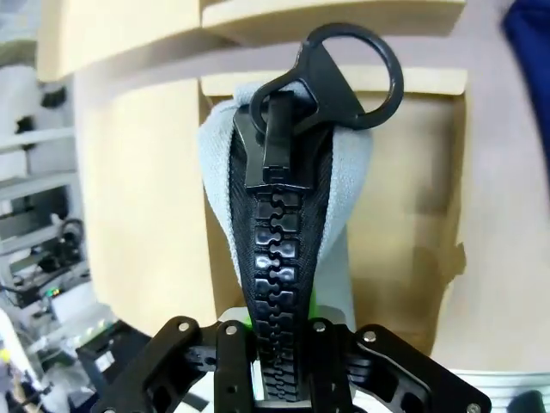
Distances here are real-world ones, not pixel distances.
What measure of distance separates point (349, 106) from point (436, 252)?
0.214 meters

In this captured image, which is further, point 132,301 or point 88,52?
point 132,301

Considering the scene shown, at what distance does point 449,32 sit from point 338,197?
0.670 feet

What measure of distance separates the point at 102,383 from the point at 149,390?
6.340ft

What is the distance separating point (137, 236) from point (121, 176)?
0.058 m

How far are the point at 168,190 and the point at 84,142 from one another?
0.521ft

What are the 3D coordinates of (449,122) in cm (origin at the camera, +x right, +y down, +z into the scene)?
(14.4, -7.4, 22.6)

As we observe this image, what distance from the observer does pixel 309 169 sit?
0.304 feet

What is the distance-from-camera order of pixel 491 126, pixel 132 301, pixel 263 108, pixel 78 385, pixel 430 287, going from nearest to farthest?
pixel 263 108 → pixel 491 126 → pixel 430 287 → pixel 132 301 → pixel 78 385

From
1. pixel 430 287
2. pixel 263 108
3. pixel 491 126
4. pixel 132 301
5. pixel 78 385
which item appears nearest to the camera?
pixel 263 108

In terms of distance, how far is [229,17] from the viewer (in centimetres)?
18.4

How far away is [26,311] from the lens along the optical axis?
1416 mm

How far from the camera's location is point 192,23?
19.5cm

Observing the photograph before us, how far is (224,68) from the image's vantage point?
28.8 cm

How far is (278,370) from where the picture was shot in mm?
105

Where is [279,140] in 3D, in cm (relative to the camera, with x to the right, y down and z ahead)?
(0.1, -2.1, 9.2)

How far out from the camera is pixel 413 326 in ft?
0.933

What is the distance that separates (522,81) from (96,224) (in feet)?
1.465

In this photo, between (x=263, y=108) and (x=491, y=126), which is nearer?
(x=263, y=108)

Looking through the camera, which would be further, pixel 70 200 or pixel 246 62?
pixel 70 200

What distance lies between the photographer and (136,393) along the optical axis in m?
0.080

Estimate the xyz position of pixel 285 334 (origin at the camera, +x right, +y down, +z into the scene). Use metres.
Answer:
(0.004, 0.041, 0.100)

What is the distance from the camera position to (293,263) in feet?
0.311
